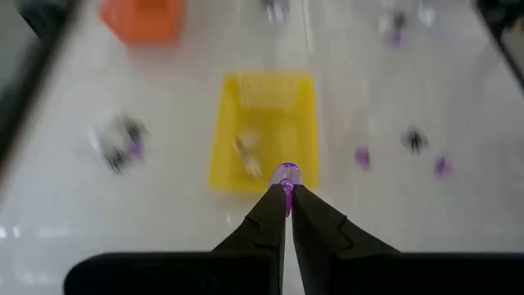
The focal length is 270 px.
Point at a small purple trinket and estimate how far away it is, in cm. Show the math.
Location: (363, 160)
Edges: (361, 147), (363, 168)
Apparent size = sqrt((363 - 361)^2 + (168 - 147)^2) = 21 px
True size ≈ 2.8 cm
Depth = focal length * true size / apparent size = 270 * 2.8 / 21 = 36.0 cm
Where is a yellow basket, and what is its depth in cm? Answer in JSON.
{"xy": [268, 99], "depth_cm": 35.9}
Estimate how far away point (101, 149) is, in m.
0.35
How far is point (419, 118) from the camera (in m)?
0.36
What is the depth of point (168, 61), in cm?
42.3
